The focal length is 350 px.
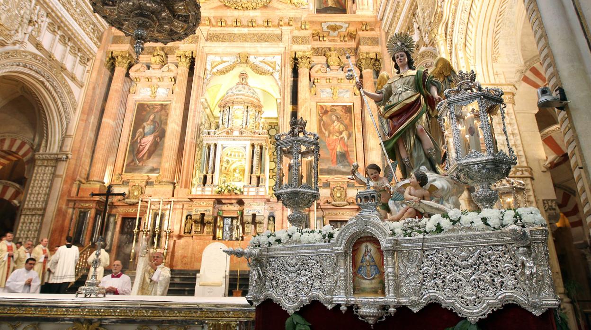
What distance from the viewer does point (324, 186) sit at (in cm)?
1134

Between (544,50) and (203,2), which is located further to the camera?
(203,2)

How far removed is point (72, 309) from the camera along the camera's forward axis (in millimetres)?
3320

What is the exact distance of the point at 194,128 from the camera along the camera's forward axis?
11875mm

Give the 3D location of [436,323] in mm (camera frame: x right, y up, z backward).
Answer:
(919, -1030, -2246)

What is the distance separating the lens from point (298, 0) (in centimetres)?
1422

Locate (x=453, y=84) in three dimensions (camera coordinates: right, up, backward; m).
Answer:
(1.82, 0.92, -3.97)

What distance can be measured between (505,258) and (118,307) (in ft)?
10.8

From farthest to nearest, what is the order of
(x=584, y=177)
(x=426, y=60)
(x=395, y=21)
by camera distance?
(x=395, y=21), (x=426, y=60), (x=584, y=177)

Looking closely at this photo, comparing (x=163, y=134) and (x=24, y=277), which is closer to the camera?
(x=24, y=277)

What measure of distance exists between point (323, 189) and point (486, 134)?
8434 mm

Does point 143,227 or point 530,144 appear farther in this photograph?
point 143,227

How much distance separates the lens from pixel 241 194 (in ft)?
35.4

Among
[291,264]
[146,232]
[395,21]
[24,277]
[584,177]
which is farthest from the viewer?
[395,21]

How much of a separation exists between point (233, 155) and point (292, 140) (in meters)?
8.63

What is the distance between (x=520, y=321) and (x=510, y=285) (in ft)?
0.68

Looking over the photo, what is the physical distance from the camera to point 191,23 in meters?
6.74

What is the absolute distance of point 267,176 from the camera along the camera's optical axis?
11672 millimetres

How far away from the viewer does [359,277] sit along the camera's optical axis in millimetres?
2561

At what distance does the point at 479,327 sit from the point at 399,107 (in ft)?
7.90

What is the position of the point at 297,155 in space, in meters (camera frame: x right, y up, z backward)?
(0.02, 0.10, -3.90)

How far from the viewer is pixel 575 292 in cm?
663

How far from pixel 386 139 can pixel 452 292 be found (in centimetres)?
226
